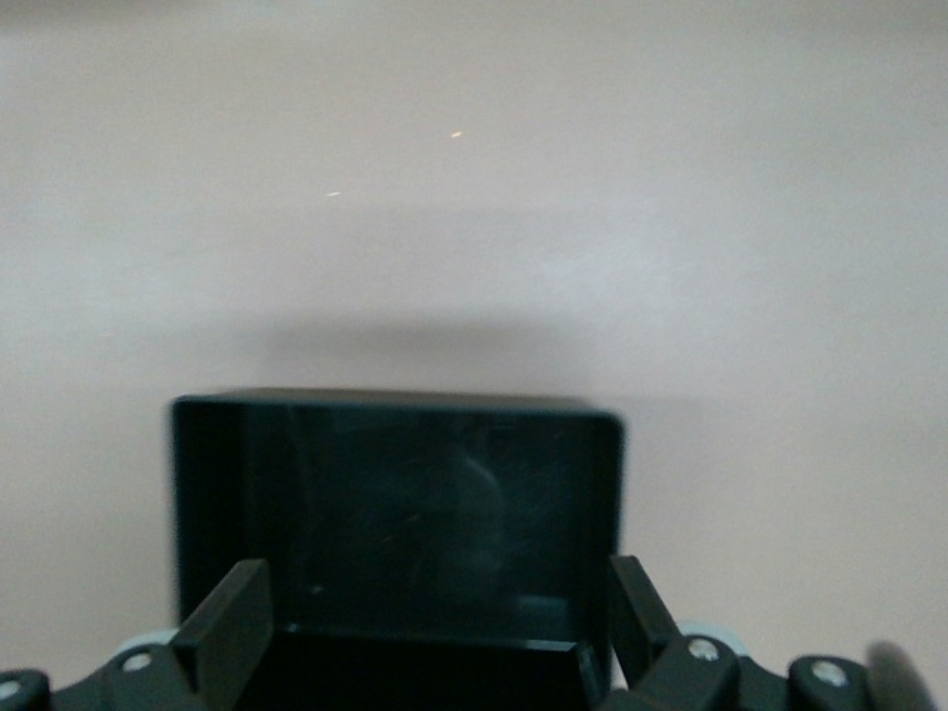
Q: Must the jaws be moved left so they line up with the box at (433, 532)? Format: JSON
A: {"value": true}
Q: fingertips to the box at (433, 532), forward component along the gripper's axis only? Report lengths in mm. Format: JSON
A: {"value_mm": 302}
